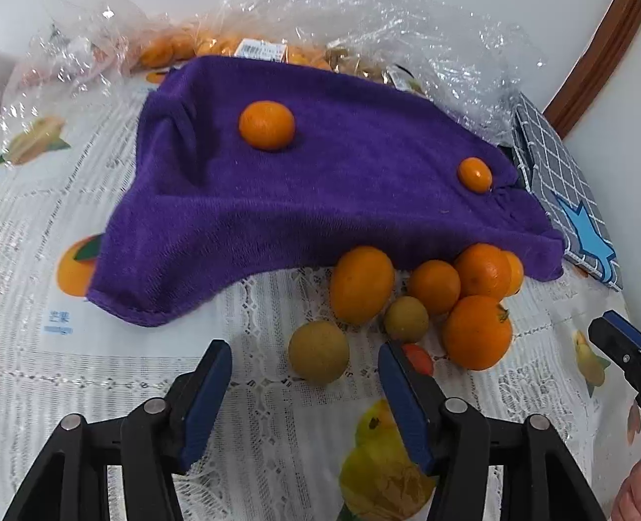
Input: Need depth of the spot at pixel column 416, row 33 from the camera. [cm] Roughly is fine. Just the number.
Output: 30
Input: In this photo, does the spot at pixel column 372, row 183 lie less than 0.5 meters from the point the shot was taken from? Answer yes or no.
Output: Yes
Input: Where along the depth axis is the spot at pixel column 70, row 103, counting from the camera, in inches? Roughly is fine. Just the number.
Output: 7
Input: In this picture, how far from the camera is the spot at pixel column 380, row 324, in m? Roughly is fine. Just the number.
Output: 0.16
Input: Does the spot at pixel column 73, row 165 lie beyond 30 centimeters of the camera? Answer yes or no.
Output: No
